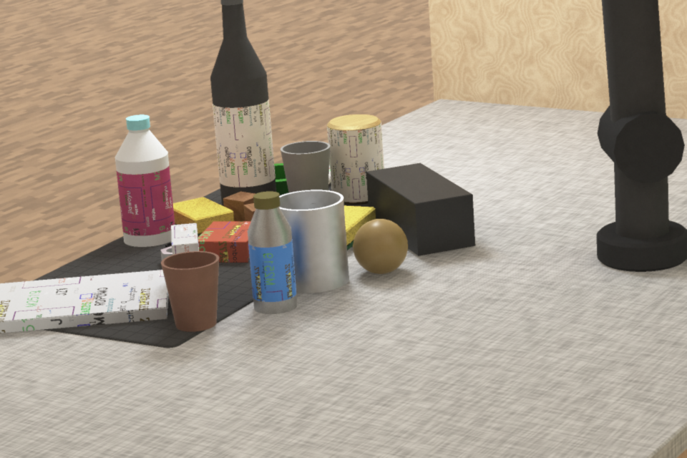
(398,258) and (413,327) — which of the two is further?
(398,258)

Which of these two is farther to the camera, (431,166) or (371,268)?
(431,166)

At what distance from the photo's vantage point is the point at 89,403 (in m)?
2.01

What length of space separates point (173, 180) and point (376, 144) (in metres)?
2.58

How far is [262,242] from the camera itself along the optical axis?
86.91 inches

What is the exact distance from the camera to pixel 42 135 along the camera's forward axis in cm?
573.5

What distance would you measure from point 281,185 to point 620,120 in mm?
592

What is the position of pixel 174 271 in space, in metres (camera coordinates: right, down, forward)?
(-0.188, 0.048, 2.159)

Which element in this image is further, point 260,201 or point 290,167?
point 290,167

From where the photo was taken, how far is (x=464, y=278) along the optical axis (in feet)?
7.57

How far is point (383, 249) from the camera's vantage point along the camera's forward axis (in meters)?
2.31

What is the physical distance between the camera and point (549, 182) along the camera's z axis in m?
2.68

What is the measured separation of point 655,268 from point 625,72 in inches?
9.29

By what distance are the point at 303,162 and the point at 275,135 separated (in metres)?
2.99

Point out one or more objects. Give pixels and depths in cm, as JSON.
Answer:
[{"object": "ball", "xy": [380, 246], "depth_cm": 230.7}]

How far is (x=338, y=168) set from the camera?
2.62m

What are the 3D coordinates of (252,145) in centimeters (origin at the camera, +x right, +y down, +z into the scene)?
(-12.1, -11.2, 258.9)

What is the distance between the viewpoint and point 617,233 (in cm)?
231.6
